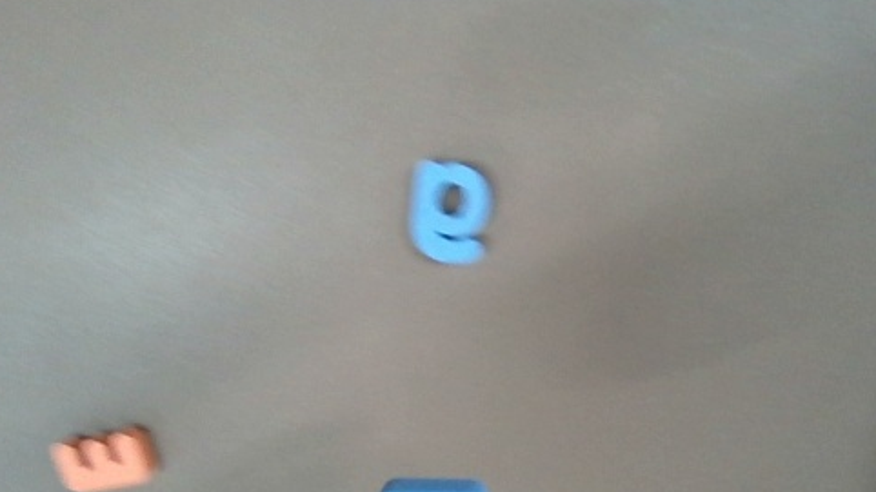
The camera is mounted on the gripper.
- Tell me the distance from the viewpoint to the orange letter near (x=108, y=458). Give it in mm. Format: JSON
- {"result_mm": 262}
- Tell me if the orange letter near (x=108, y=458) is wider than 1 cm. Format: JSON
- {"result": true}
